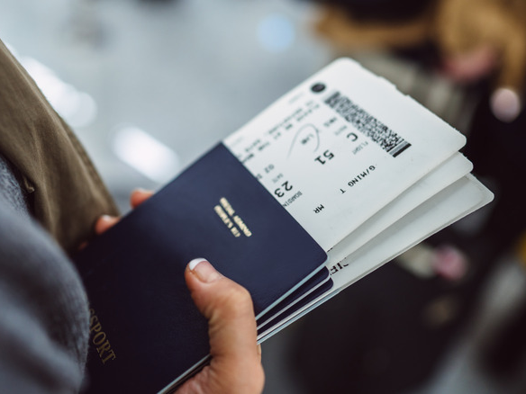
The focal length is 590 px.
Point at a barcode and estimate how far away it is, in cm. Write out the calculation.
Pixel: (367, 124)
Edges: (330, 96), (403, 150)
Span in pixels = sqrt((403 - 330)^2 + (150 - 96)^2) = 91 px
Physical span: about 4.8 cm
Distance from the camera = focal length * physical span / span in pixels = 590 * 4.8 / 91 = 31.1 cm
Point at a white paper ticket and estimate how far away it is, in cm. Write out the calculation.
Pixel: (342, 148)
Edges: (245, 165), (456, 130)
Span in pixels = sqrt((456 - 245)^2 + (165 - 130)^2) = 214 px
Physical span: about 11.1 cm
Distance from the camera = focal length * physical span / span in pixels = 590 * 11.1 / 214 = 30.6 cm
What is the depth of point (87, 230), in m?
0.347
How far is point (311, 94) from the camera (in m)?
0.336
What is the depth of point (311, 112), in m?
0.326
